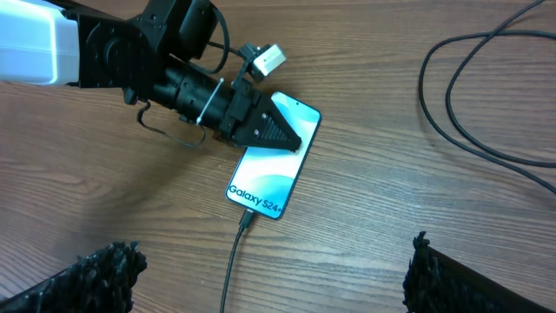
### Depth to pixel [337, 23], please. Give it in metres. Format: JSON
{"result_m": 0.446}

### Is the camera closer to pixel [53, 253] than to pixel [221, 127]? Format: JSON
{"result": false}

### How far are pixel [321, 158] and pixel [53, 253] from each other? Give it in metres. Format: JSON
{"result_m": 0.430}

### How far is pixel [200, 23] from pixel [82, 43]? Give it in metres. Format: JSON
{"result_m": 0.123}

### is pixel [82, 43] behind pixel [321, 158] depth-wise
Format: JSON
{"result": false}

### What's the z-distance of pixel [410, 78] from the camera? Give it in metres. Format: JSON
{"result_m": 0.379}

### For this image, determine the depth of pixel [200, 23]. Give it in metres. Format: JSON
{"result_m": 0.301}

